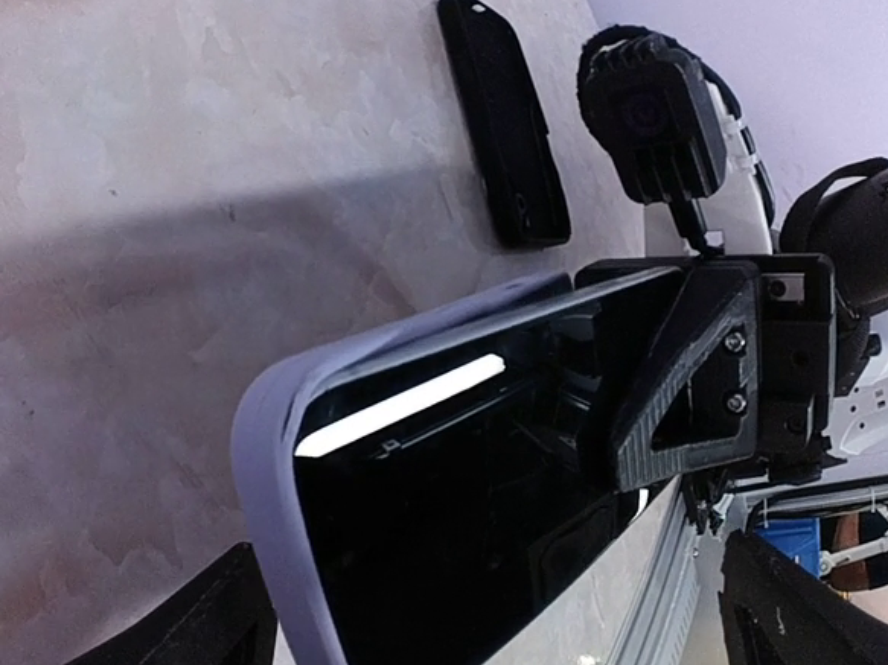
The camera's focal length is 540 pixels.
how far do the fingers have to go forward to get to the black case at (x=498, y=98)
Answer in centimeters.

24.9

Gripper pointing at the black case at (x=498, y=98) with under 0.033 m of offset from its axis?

No.

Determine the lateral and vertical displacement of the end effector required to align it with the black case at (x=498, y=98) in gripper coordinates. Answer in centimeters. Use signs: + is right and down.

(0.6, -6.7)

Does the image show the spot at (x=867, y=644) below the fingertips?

Yes.

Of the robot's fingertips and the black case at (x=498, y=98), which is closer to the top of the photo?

The black case at (x=498, y=98).

